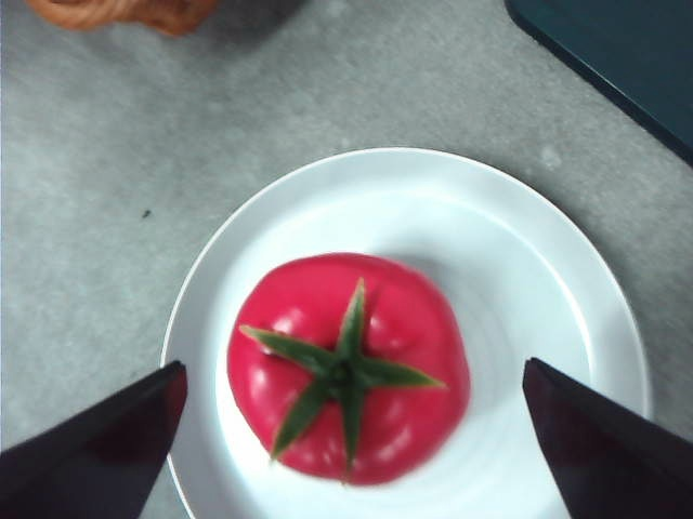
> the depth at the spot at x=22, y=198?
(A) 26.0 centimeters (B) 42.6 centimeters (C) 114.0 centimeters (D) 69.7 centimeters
(A) 26.0 centimeters
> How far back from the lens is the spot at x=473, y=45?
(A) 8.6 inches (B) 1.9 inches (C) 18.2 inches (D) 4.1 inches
(A) 8.6 inches
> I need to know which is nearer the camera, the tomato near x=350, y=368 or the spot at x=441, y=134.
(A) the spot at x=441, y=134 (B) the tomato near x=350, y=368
(B) the tomato near x=350, y=368
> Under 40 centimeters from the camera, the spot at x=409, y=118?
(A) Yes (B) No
(A) Yes
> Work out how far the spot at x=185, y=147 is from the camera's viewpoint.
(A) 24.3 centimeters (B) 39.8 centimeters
(A) 24.3 centimeters
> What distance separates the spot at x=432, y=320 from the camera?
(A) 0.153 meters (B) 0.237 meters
(A) 0.153 meters
